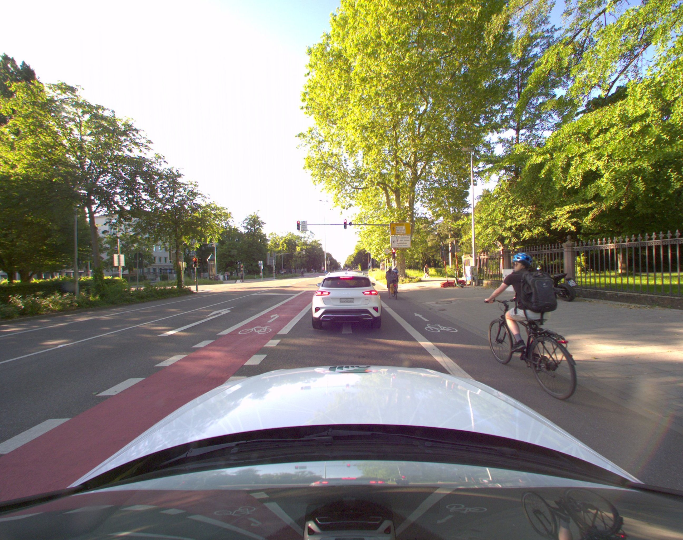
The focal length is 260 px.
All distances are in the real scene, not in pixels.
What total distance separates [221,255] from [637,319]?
64.1m

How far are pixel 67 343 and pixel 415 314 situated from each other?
9.23 metres

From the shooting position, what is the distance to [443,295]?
13.1 metres

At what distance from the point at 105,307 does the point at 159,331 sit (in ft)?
34.0

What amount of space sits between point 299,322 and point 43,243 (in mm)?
21639

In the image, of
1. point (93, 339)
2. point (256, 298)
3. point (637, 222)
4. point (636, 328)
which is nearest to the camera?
point (636, 328)

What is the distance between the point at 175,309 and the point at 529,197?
1571 centimetres

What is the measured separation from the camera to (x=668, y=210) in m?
18.4

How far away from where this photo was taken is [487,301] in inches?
156

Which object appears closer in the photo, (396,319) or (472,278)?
(396,319)

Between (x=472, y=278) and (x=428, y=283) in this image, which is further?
(x=428, y=283)

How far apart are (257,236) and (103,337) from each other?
6032cm

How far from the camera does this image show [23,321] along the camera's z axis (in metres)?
10.1

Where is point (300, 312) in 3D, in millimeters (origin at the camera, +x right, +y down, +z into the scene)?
(-1646, 1572, 9207)

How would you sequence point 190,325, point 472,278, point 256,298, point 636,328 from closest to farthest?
1. point 636,328
2. point 190,325
3. point 256,298
4. point 472,278

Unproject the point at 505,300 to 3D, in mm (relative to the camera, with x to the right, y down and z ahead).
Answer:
(2463, 496, 3961)

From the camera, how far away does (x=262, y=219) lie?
67.4m

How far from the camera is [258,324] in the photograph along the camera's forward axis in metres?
7.33

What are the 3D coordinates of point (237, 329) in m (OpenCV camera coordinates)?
(-2.90, 1.60, 6.82)

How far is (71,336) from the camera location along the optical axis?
646 centimetres

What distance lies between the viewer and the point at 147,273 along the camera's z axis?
6748cm

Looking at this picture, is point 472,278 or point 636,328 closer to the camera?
point 636,328

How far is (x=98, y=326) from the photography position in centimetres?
782
